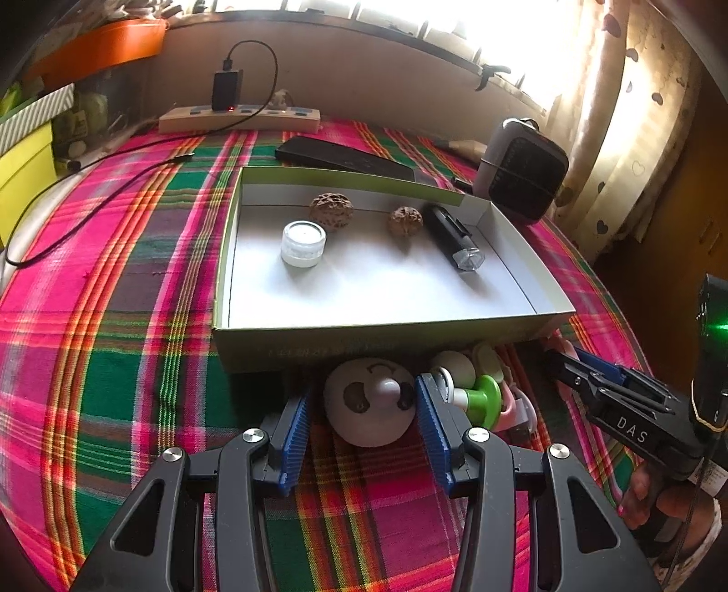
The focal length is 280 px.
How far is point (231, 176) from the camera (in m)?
0.224
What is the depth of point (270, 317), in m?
0.143
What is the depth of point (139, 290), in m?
0.129
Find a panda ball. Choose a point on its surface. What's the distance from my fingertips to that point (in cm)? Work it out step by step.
Where the fingertips would meet: pixel (363, 383), depth ≈ 13.1 cm
Panda ball: pixel (371, 403), depth ≈ 10.8 cm
Ahead = object depth − fingertip depth = 10.8 − 13.1 = -2.3 cm
Right of the fingertips ≈ 0.3 cm
Down from the fingertips ≈ 0.3 cm
Straight-line distance = √(ahead² + right² + down²) = √((-2.3)² + 0.3² + 0.3²) = 2.3 cm
